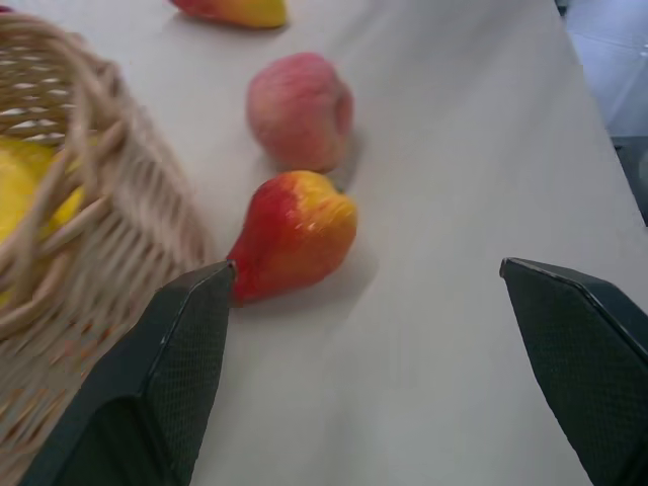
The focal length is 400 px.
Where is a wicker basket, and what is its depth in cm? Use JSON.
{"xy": [79, 284], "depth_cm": 11.4}
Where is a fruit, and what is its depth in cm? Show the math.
Location: (298, 235)
Edge pixels: (233, 247), (356, 212)
Apparent size = √((356 - 233)² + (247 - 212)²) = 128 px
Physical size ≈ 6.1 cm
Depth = focal length · physical size / apparent size = 400 · 6.1 / 128 = 19.1 cm
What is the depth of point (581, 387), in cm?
7.1
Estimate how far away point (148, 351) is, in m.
0.06
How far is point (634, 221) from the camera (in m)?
0.20
